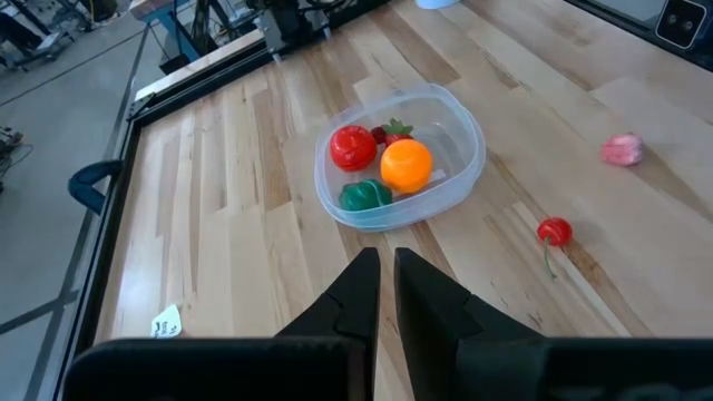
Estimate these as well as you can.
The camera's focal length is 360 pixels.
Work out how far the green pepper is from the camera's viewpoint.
Roughly 14.0 inches from the viewpoint.
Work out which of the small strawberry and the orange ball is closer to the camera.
The nearer one is the orange ball.
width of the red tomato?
roughly 2.1 inches
